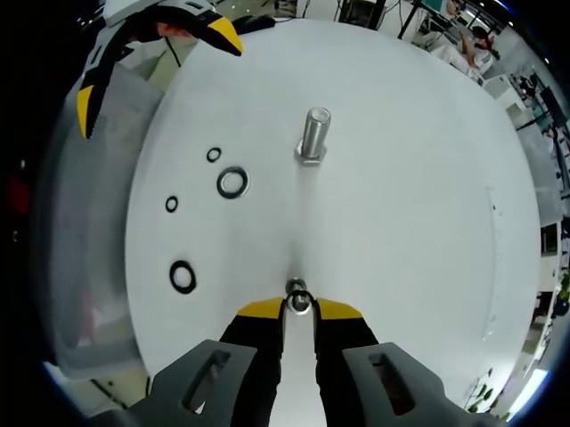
- farther from camera: the point at (x=419, y=310) or the point at (x=139, y=141)?
- the point at (x=139, y=141)
- Who is nearer to the camera, the point at (x=183, y=144) or the point at (x=385, y=305)?
- the point at (x=385, y=305)
- distance the point at (x=331, y=158) and the point at (x=385, y=305)
- 16.9cm
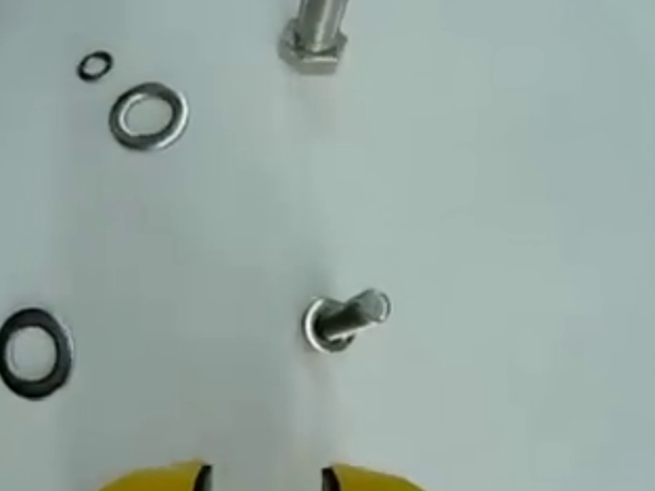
- farther from camera: the point at (x=413, y=24) or the point at (x=130, y=450)?
- the point at (x=413, y=24)
- Who is nearer to the camera, the point at (x=561, y=354) or the point at (x=298, y=443)?
- the point at (x=298, y=443)
- distance the point at (x=413, y=24) and the point at (x=360, y=450)
- 22.1cm
